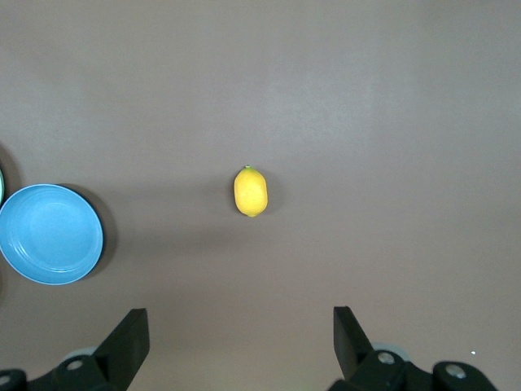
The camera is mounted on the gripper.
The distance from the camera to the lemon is 0.55 m.
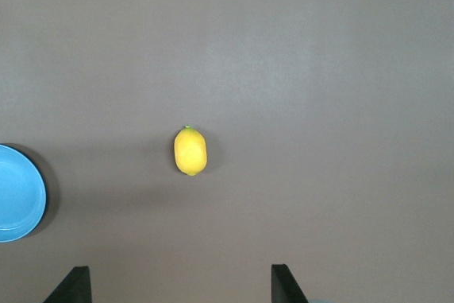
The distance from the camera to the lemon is 0.54 m.
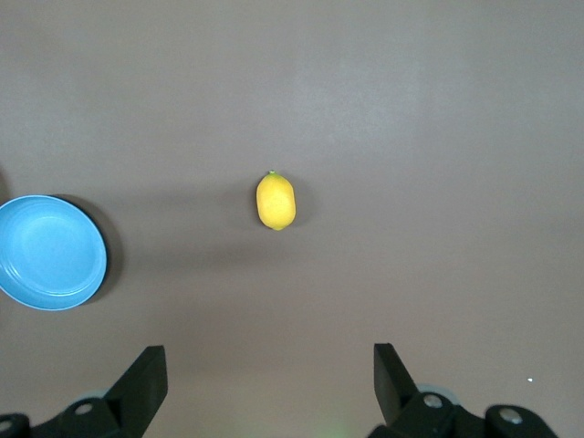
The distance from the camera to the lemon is 0.52 m.
